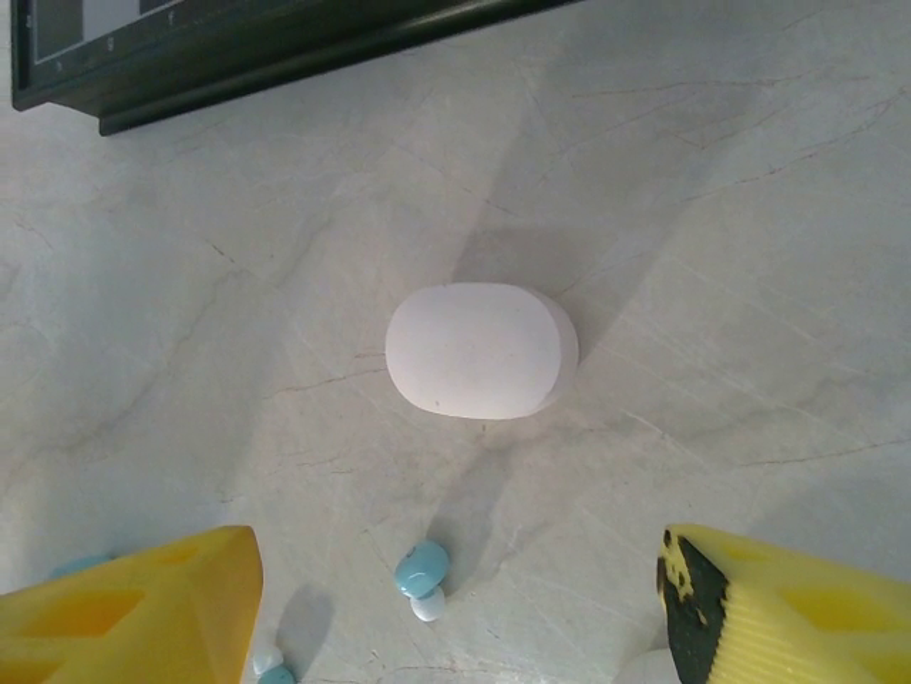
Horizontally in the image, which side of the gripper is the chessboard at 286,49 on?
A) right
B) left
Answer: B
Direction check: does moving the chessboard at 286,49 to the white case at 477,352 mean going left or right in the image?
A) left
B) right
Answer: B
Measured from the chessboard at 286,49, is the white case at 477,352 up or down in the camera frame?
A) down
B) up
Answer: A
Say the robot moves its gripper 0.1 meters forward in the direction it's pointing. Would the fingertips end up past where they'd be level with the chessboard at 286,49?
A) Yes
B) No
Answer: B
